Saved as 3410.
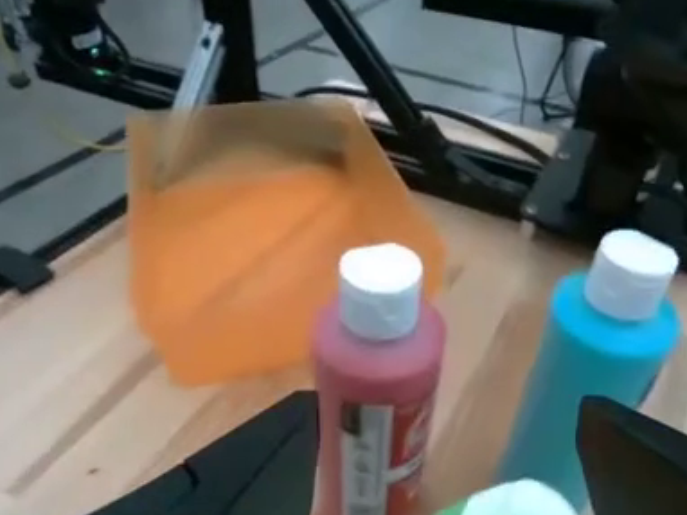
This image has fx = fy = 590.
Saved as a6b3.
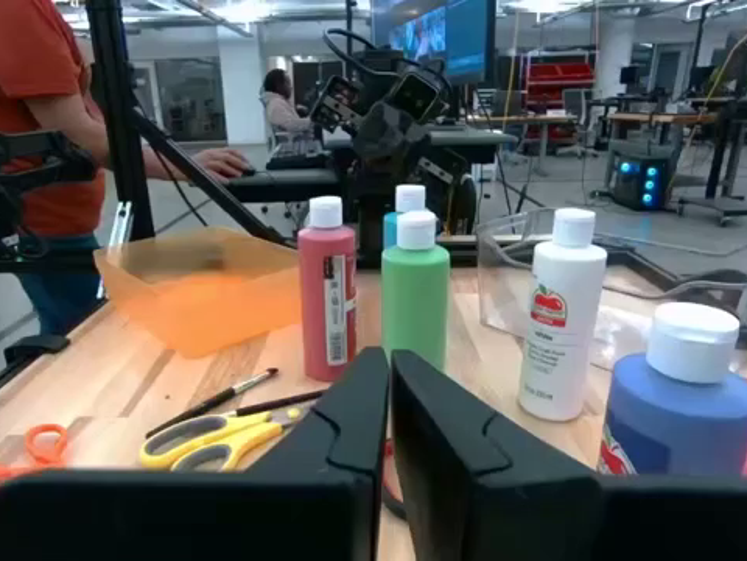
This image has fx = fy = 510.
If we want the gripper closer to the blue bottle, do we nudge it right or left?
right
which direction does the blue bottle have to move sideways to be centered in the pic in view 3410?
left
